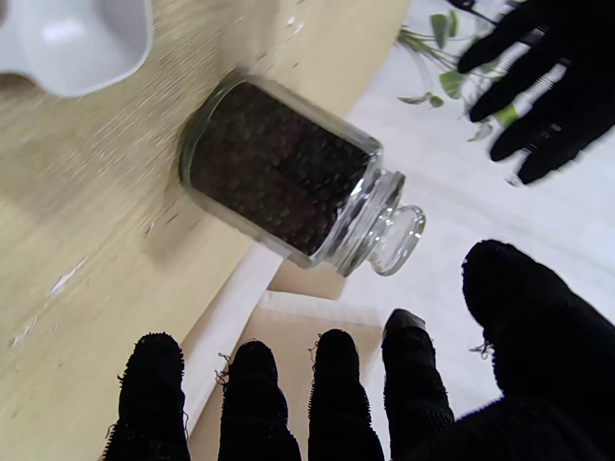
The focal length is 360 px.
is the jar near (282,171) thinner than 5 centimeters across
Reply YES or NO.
NO.
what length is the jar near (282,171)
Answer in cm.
18.1
